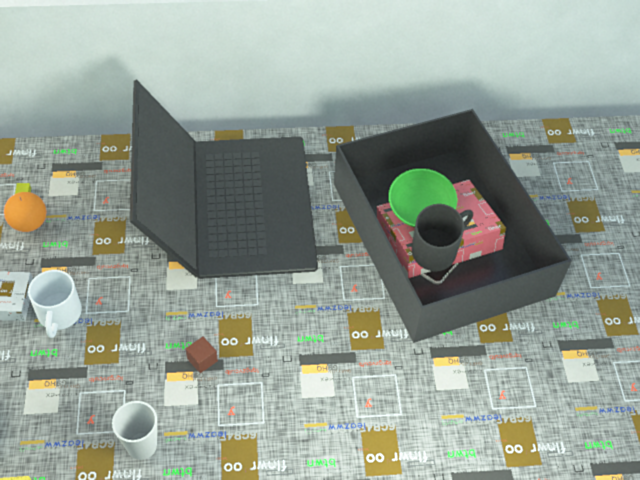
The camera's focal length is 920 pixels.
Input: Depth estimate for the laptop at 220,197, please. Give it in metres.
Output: 1.86
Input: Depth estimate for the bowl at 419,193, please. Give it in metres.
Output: 1.79
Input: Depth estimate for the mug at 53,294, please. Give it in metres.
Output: 1.72
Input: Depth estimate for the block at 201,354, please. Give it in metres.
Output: 1.62
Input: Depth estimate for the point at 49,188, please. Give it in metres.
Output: 1.87
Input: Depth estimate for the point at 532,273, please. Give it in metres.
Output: 1.65
